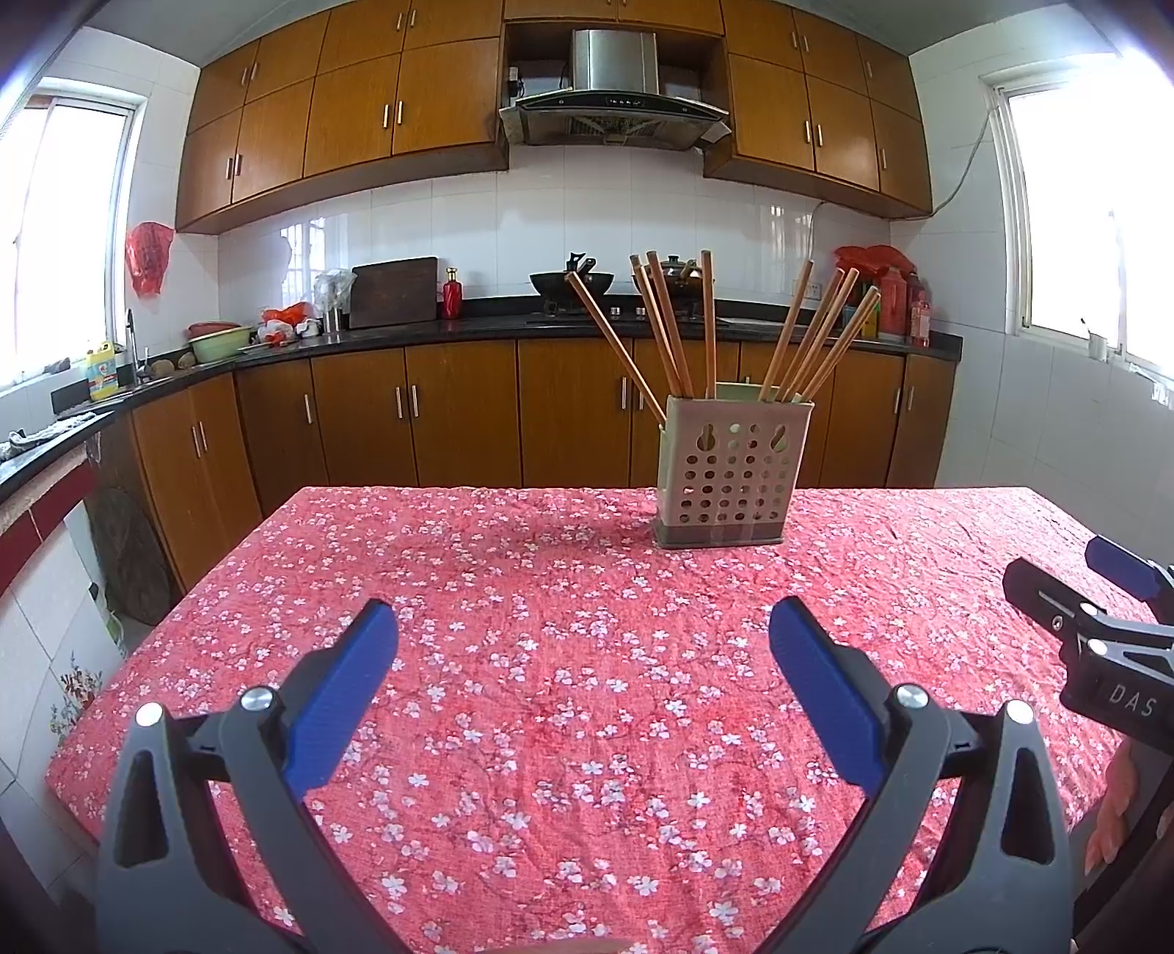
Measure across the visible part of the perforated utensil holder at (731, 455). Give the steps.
Real span ≈ 15.1 cm
Edge pixels: (726, 545), (740, 384)
Span in pixels = sqrt((740 - 726)^2 + (545 - 384)^2) = 162 px
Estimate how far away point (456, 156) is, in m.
1.37
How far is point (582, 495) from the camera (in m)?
0.51
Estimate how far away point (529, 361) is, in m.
1.40
